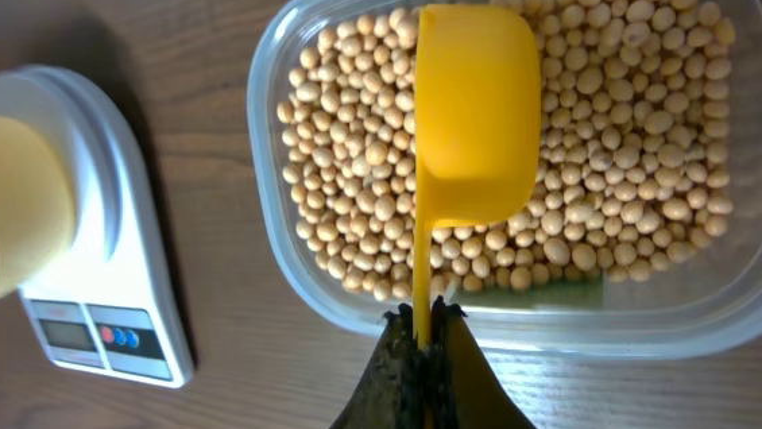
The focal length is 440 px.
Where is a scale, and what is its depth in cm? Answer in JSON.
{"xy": [100, 308], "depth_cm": 29.9}
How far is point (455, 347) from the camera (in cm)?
7.4
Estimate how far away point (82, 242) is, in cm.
26.6
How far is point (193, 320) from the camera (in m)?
0.295
